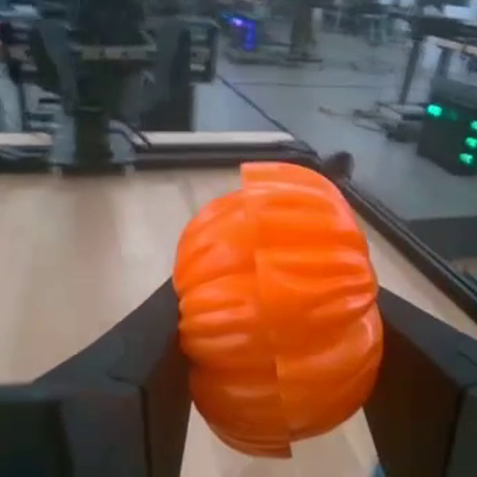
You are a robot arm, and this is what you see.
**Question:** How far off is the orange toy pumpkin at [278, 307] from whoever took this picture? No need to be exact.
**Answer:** 8 cm.

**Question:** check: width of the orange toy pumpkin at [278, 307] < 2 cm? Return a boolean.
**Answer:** False

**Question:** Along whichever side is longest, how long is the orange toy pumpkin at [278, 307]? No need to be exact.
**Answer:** 6 cm.

